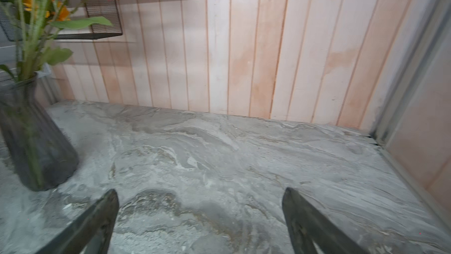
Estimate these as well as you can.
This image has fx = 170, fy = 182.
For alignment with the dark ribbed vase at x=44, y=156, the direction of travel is left.
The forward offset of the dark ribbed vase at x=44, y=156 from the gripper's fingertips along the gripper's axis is 19.1 cm.
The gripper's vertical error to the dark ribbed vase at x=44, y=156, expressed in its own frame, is 15.3 cm down.
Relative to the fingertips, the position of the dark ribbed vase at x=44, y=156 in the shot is higher.
